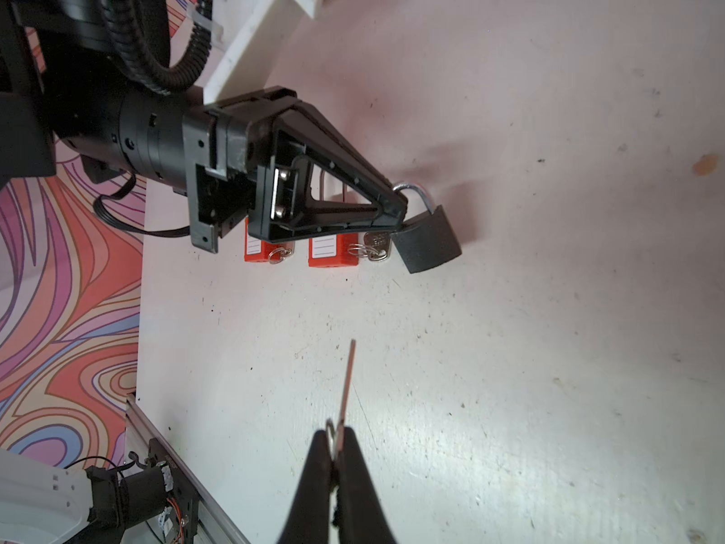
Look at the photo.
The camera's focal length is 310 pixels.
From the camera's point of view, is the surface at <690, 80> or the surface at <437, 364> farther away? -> The surface at <437, 364>.
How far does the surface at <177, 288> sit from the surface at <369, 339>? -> About 0.403 m.
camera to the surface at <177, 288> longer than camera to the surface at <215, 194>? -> Yes.
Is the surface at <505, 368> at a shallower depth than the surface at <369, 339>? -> Yes.
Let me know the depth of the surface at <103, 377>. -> About 0.622 m.
